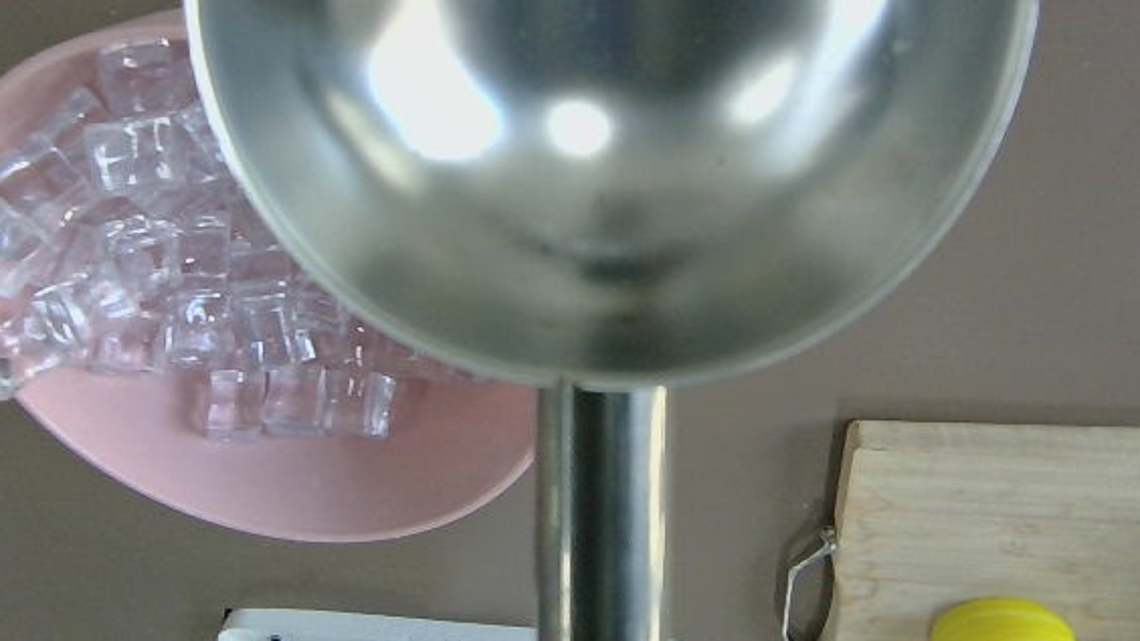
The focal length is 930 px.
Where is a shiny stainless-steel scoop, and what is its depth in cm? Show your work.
Position in the image: (615, 39)
Opposite edges: (259, 209), (959, 209)
Size in the image = 959 - 259 = 700 px
Physical size ≈ 8.3 cm
Depth = focal length × physical size / size in the image = 930 × 8.3 / 700 = 11.0 cm
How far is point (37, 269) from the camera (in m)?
0.299
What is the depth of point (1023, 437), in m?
0.375
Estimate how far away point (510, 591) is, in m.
0.495
